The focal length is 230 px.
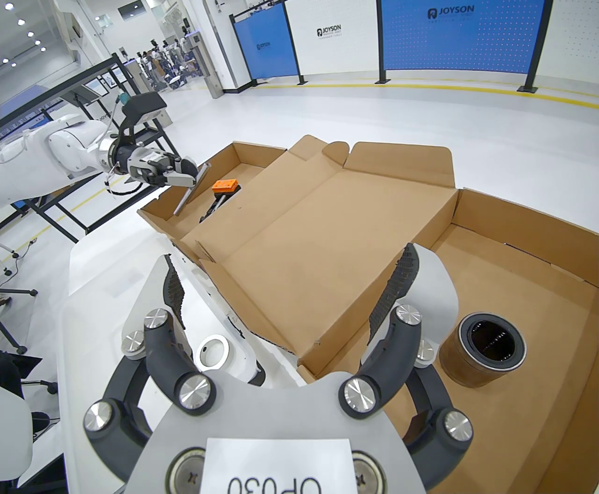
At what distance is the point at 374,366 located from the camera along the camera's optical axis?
6.4cm

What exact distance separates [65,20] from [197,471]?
6.731 meters

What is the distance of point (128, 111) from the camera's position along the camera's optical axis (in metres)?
0.348

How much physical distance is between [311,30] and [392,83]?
1215 mm

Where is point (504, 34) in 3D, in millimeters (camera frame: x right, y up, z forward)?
(1691, 1614, 1462)

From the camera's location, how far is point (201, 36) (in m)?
3.717

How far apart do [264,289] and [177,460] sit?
0.251 metres

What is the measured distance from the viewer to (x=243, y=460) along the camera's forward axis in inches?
1.90

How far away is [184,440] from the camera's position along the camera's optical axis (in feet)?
0.168

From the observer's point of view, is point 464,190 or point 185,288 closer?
point 464,190

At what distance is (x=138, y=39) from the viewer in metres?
4.279

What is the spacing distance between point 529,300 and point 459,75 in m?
2.771

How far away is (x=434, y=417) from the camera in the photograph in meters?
0.064

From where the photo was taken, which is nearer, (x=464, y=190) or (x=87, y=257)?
(x=464, y=190)

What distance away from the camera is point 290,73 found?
3.288 m

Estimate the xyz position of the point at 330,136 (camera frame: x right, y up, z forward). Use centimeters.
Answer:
(40.7, 99.6, 207.9)

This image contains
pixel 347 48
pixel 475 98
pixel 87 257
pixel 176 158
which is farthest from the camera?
pixel 347 48

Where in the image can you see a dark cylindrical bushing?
(482, 348)
